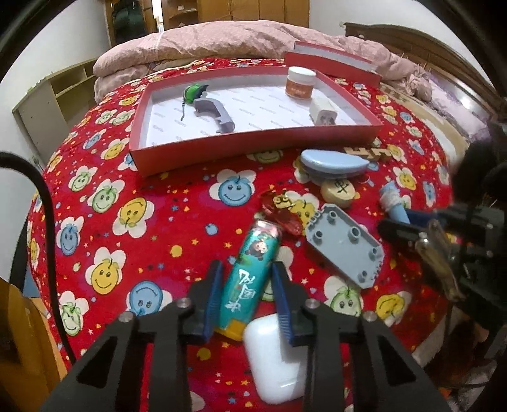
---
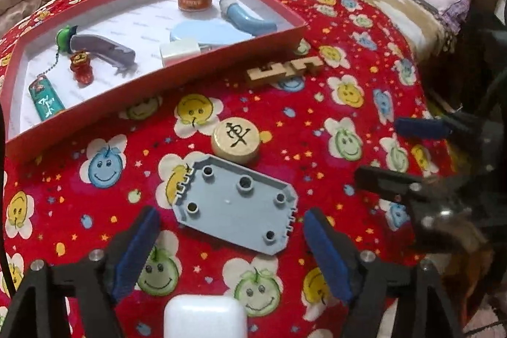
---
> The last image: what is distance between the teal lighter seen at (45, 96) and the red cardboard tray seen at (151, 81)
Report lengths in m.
0.104 m
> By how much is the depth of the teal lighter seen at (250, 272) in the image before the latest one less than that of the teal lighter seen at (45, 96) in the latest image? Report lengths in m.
0.026 m
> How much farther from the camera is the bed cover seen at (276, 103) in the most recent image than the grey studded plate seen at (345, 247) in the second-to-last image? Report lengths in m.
0.040 m
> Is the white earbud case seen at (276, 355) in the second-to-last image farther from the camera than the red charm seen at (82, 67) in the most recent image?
no
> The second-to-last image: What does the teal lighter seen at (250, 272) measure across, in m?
0.023 m
